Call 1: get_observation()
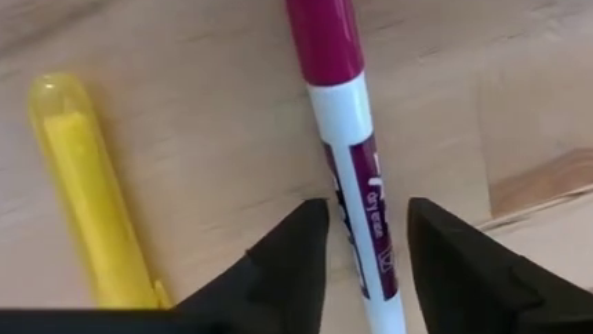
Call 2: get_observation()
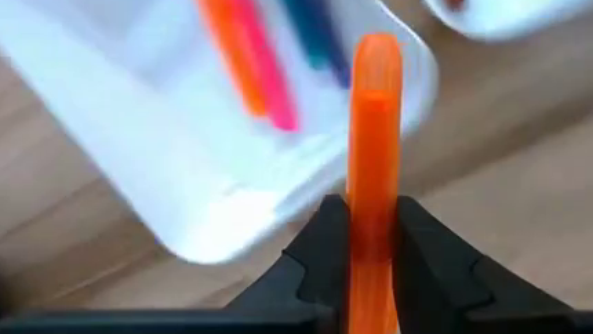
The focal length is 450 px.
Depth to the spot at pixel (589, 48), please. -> 22.0 cm
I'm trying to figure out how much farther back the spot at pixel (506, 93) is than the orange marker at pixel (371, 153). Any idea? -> 14.5 cm
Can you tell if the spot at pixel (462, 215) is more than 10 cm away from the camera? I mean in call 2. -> Yes
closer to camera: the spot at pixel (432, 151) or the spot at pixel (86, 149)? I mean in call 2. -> The spot at pixel (86, 149)
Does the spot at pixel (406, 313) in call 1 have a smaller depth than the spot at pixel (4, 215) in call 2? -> Yes
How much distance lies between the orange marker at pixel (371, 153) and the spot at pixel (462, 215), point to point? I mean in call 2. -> 18.7 cm
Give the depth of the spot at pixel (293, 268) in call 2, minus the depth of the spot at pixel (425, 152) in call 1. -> -3.5 cm
